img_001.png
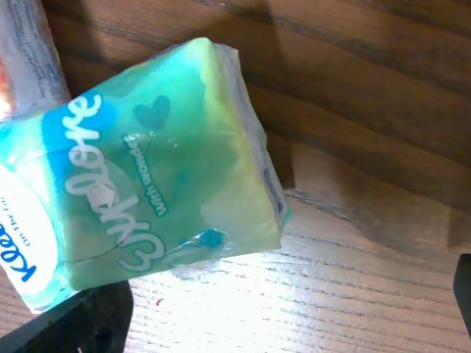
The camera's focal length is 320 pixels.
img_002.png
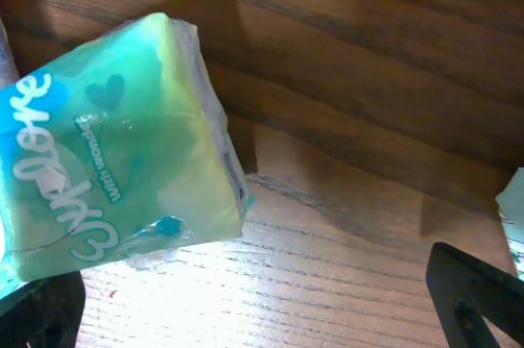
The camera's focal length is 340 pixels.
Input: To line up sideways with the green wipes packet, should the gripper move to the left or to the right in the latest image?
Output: left
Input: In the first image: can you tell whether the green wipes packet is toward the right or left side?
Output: left
